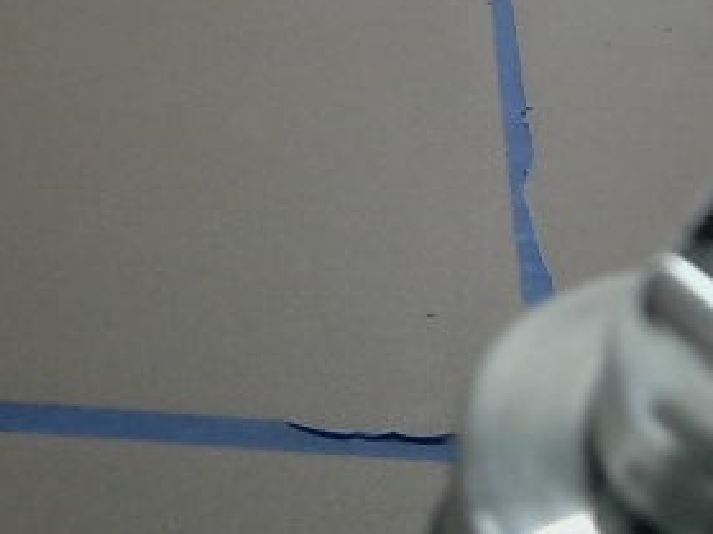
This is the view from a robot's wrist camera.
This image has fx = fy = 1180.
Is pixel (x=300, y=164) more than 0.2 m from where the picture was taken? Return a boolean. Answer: true
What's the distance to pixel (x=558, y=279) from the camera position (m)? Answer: about 0.366 m
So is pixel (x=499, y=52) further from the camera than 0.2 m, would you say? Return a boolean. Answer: true
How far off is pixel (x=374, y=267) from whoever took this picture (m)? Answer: about 0.363 m
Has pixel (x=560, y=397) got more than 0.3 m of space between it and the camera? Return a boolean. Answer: false
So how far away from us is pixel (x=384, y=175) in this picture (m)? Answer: about 0.404 m
